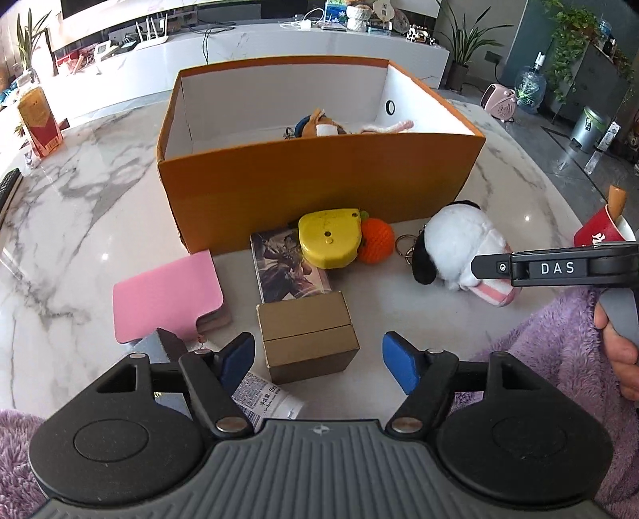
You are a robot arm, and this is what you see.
Input: The spot at (502, 79) closer than the spot at (183, 204)? Return a boolean.
Output: False
Input: The spot at (432, 502) closer than the spot at (483, 350)? Return a boolean.
Output: True
Input: The spot at (167, 427) closer than the spot at (511, 180)? Return a boolean.
Output: True
Input: camera to the spot at (369, 81) distance pls
In cm, please. Roughly is fine. Use a full sentence.
Output: In camera coordinates, the spot at (369, 81) has a depth of 37 cm.
